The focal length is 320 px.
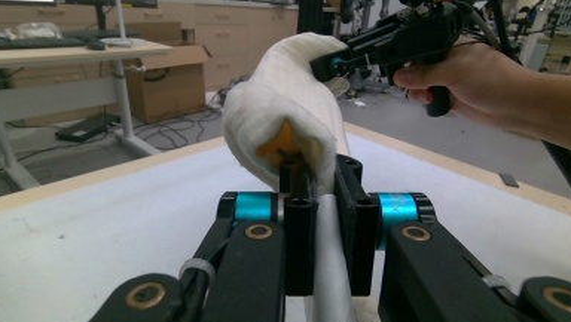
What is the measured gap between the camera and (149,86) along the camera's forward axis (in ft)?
7.720

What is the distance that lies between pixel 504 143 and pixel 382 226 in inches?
123.42

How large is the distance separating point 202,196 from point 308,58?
230 millimetres

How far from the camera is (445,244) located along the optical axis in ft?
0.217

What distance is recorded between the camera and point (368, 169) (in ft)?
1.750

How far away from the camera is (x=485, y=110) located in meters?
0.299

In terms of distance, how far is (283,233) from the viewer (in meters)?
0.071

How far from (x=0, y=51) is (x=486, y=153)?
292.7 centimetres

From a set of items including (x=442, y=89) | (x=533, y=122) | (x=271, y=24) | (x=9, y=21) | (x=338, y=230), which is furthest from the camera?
(x=271, y=24)

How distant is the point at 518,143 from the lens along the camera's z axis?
8.770 feet

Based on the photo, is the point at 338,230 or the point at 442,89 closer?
the point at 338,230

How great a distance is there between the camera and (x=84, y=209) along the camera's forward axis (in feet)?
1.275

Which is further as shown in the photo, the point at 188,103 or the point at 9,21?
the point at 188,103

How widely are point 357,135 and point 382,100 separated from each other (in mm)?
3128

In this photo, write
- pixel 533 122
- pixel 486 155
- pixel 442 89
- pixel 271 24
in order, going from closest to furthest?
pixel 533 122 < pixel 442 89 < pixel 486 155 < pixel 271 24

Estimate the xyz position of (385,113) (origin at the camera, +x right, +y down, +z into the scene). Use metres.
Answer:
(0.982, -0.465, 3.166)

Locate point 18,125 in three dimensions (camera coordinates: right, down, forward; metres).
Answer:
(-1.843, -0.246, 2.215)

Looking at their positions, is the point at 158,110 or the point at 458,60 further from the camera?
the point at 158,110

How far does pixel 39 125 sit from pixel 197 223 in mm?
2492

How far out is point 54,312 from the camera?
0.861ft

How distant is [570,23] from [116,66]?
4.392 m

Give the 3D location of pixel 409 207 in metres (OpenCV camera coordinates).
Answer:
(0.032, 0.012, 0.083)

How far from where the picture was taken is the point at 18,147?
1.942m
